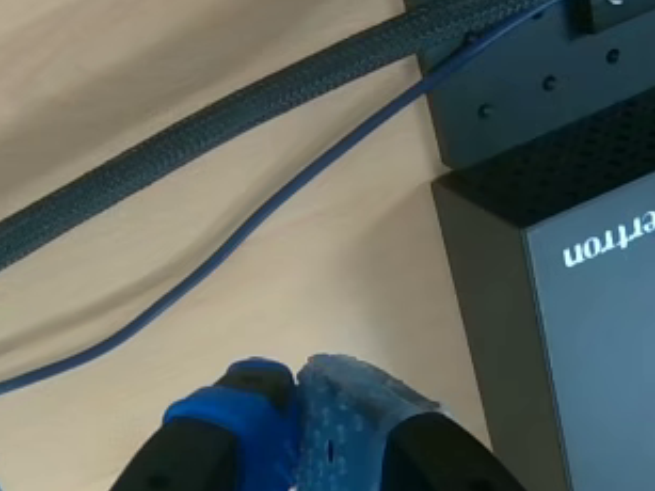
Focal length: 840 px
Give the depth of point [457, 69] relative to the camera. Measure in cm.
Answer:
Depth: 36.1 cm.
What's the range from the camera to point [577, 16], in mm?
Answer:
Maybe 370 mm.
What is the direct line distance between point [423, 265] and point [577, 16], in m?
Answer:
Close to 0.118 m.
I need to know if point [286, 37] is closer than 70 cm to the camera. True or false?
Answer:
true
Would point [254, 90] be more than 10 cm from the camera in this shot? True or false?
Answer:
true
